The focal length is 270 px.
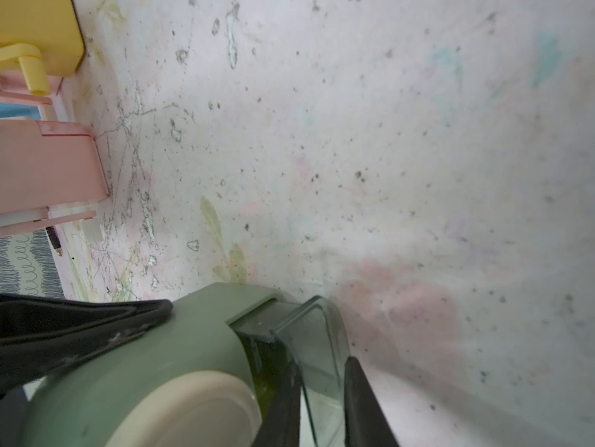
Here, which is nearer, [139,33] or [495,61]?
[495,61]

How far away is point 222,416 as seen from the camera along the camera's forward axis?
86mm

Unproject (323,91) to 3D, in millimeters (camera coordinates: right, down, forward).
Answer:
(9, -43, 92)

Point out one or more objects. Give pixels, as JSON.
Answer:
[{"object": "clear tray", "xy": [312, 348]}]

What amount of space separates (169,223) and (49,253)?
54.0cm

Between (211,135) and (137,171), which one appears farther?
(137,171)

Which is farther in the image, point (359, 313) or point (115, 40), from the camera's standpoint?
point (115, 40)

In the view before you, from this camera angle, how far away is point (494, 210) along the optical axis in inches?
2.59

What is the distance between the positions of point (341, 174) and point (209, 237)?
96 millimetres

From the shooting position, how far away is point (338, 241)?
0.101m

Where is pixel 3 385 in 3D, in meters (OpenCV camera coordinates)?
(-0.088, 0.045, 0.089)

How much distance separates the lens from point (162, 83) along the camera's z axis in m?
0.158

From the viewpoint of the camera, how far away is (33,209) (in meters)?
0.220

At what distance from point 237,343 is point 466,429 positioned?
3.20 inches

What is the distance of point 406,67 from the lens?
2.86 inches

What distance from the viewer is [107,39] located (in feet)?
0.629

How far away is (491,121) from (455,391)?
0.251 feet

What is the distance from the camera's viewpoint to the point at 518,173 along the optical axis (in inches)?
2.40
